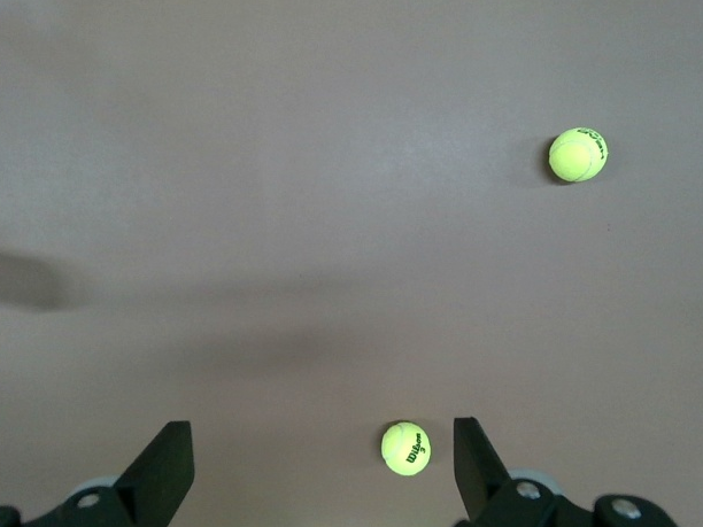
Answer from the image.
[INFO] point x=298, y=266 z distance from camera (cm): 62.4
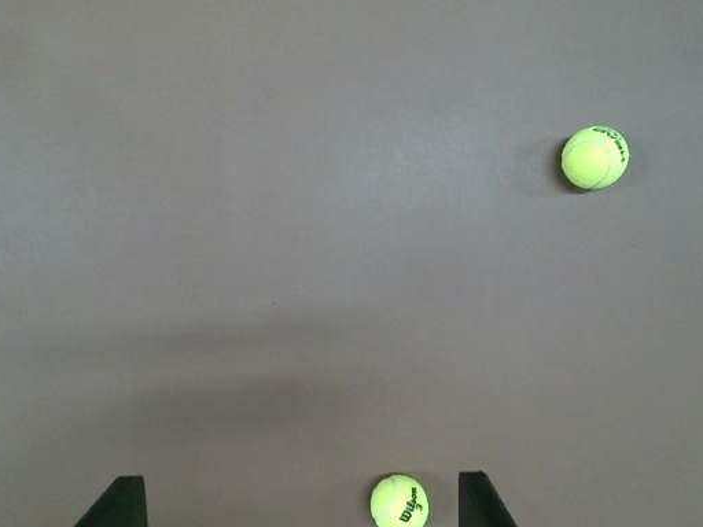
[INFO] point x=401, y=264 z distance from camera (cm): 63.3
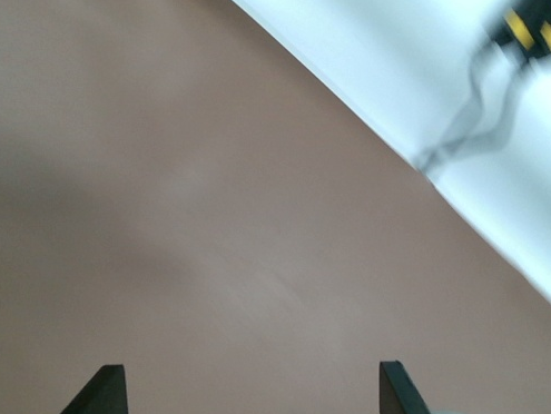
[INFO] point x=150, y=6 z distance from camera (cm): 47.4
